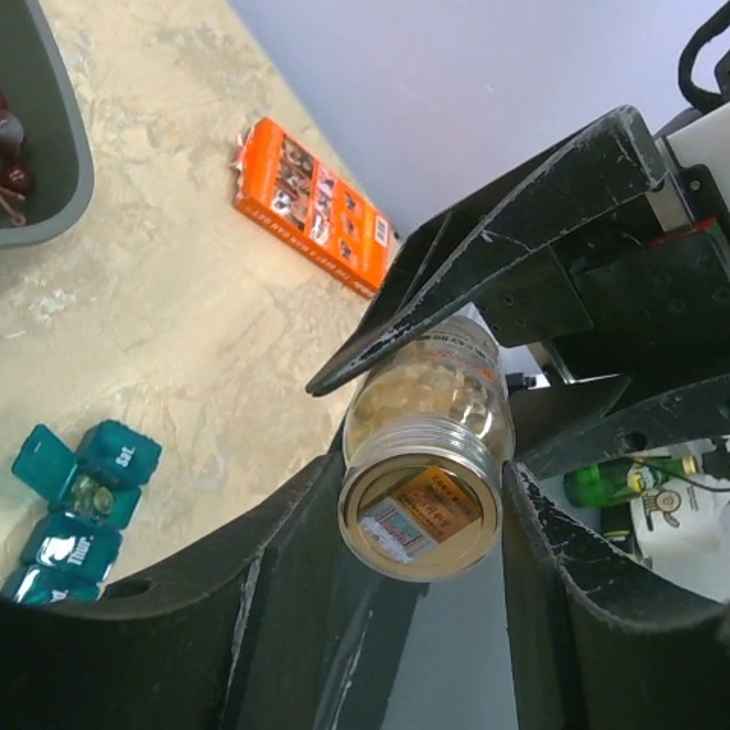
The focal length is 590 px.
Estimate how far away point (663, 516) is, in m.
0.878
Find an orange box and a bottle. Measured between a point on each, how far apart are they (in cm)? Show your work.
Orange box: at (288, 190), depth ≈ 53.5 cm
Bottle: at (428, 425), depth ≈ 14.7 cm
Offset in the image plane ≈ 22.6 cm
Depth offset = 53.5 - 14.7 = 38.8 cm
Total distance = √(offset in the image plane² + depth offset²) = √(22.6² + 38.8²) = 44.9 cm
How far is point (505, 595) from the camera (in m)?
0.103
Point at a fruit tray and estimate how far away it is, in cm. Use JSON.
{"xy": [5, 41], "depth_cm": 33.9}
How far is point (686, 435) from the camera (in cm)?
18.5
